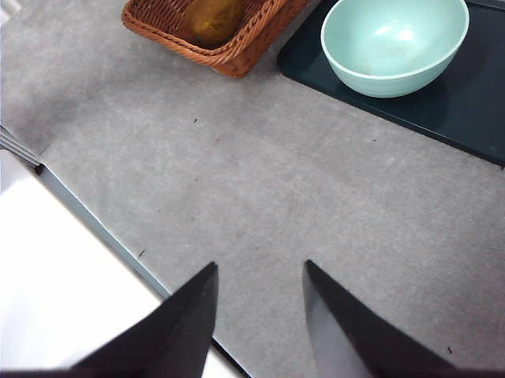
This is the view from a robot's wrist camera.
In this picture, the woven wicker basket at pixel (156, 20) is positioned, with respect to the tray at pixel (456, 110), to the left.
The woven wicker basket at pixel (156, 20) lies, in relation to the bowl at pixel (387, 47), on the left side of it in the image.
The woven wicker basket at pixel (156, 20) is the target; the vertical direction the tray at pixel (456, 110) needs to travel in the image is up.
Vertical direction of the tray at pixel (456, 110) from the bowl at pixel (387, 47) in the frame: down
